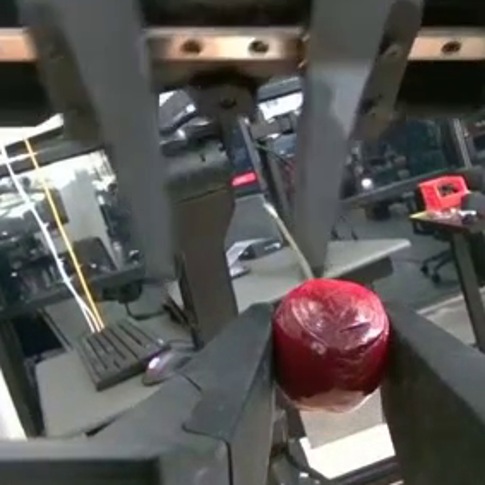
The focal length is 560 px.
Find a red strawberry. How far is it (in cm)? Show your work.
Position in the image: (331, 341)
Edges: (330, 280), (330, 410)
Size in pixels = 410 − 280 = 130 px
Actual size ≈ 2.2 cm
Distance = focal length × actual size ÷ size in pixels = 560 × 2.2 ÷ 130 = 9.5 cm
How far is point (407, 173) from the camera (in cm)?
397.0
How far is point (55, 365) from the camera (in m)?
1.329
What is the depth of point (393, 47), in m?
0.154
